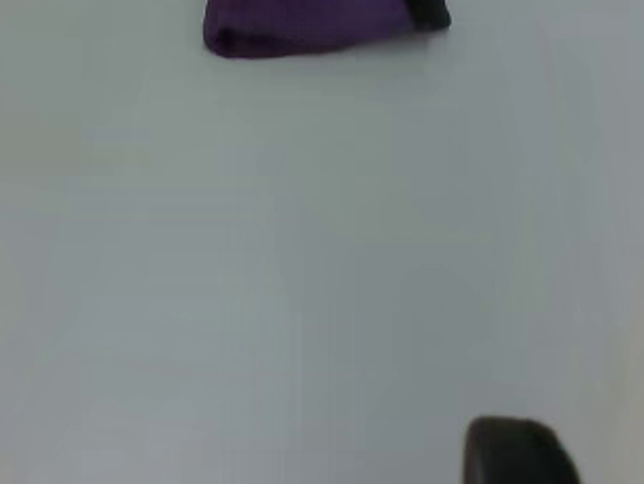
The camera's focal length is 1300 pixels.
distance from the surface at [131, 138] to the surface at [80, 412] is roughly 12.5 centimetres
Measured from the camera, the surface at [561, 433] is 51.2 centimetres away.
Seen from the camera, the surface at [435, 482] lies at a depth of 49.7 centimetres.
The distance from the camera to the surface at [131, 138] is 55.5 centimetres.
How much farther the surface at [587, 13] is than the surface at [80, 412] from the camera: 11.4 centimetres.
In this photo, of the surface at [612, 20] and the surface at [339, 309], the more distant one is the surface at [612, 20].
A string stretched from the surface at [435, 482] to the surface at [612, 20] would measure 24.0 centimetres.
